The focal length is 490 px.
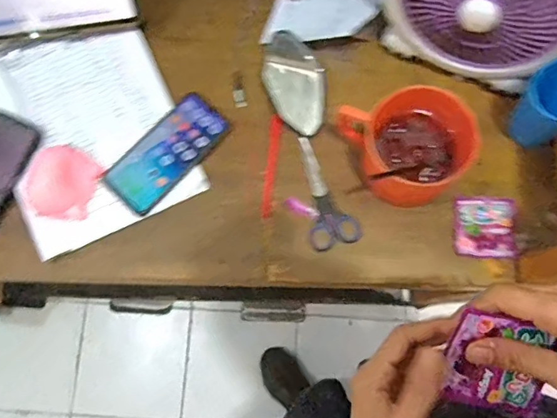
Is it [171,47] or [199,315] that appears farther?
[199,315]

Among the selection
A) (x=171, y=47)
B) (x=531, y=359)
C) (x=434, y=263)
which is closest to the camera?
(x=531, y=359)

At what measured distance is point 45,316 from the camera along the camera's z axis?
1378mm

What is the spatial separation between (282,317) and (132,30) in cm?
88.0

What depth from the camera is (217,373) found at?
1328mm

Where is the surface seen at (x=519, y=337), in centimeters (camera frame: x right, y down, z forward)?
(16.8, 8.9, 33.7)

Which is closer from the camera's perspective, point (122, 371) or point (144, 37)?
point (144, 37)

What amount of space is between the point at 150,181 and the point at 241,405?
2.860ft

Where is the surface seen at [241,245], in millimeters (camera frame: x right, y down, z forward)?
(-48, 48, 646)

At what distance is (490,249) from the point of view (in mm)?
596

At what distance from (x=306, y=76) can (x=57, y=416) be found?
1.175 m

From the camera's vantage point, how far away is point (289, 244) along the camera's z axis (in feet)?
2.031

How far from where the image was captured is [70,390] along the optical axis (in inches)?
52.69

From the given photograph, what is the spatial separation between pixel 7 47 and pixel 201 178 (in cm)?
31.9

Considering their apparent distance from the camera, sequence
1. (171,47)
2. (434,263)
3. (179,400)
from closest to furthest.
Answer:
1. (434,263)
2. (171,47)
3. (179,400)

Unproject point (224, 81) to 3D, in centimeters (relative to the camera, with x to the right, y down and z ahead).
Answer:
(-7.4, -17.3, 67.6)

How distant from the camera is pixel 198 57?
680 millimetres

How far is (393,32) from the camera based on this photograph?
0.630 m

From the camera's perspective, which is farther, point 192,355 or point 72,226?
point 192,355

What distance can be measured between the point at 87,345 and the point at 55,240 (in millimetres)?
839

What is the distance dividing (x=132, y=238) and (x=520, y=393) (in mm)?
468

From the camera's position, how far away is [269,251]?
618 millimetres

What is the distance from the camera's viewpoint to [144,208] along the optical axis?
631 millimetres
